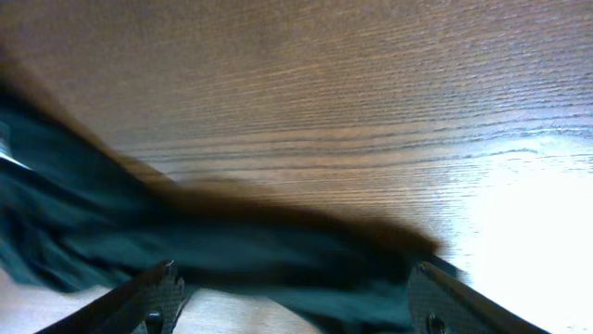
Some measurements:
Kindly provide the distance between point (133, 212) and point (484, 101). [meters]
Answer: roughly 0.28 meters
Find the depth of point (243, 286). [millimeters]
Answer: Estimated at 270 millimeters.
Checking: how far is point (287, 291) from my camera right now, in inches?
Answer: Roughly 10 inches from the viewpoint.
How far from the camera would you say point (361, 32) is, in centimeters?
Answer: I'd estimate 17 centimeters.
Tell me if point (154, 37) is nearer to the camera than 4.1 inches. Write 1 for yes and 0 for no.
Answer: 0
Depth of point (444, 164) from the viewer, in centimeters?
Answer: That's 19 centimeters.
